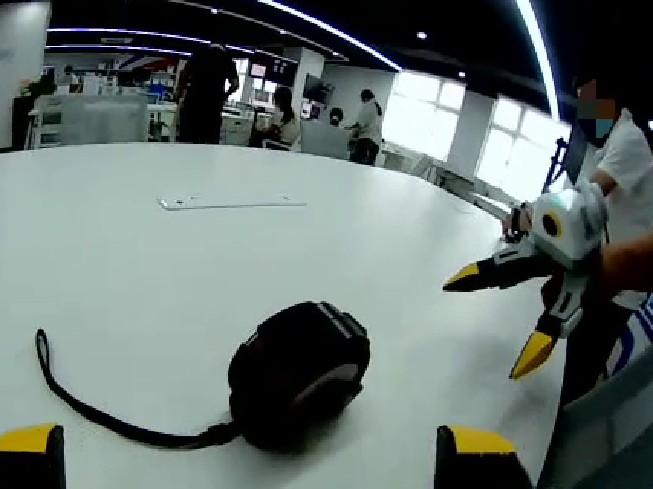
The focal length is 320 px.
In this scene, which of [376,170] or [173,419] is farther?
[376,170]

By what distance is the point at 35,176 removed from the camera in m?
0.448

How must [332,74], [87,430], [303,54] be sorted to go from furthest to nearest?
[332,74]
[303,54]
[87,430]

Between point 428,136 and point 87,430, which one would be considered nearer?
point 87,430

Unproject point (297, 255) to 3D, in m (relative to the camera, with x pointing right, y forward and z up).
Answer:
(-0.039, 0.435, -0.015)

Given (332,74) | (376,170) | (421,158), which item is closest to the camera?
(376,170)

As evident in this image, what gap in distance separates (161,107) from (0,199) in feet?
10.137

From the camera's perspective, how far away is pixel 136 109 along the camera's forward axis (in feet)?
4.363

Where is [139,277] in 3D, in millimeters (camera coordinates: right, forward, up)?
(-183, 281, -29)

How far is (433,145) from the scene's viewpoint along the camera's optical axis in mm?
5984

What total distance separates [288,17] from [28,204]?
5.963 meters

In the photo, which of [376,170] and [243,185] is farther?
[376,170]

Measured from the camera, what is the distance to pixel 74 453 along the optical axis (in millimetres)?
110

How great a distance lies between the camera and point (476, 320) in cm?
43.3

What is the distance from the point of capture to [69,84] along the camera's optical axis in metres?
3.553

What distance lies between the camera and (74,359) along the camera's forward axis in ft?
0.547

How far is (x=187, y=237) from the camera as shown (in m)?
0.389

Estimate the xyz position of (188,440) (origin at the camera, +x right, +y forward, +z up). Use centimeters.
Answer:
(-7.6, 14.8, -11.3)

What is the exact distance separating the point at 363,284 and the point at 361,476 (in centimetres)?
26.3

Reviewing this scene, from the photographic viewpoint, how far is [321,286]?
14.83 inches

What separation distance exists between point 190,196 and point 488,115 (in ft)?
20.203

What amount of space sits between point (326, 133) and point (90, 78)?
15.170 feet

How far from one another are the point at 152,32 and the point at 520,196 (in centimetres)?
743.8
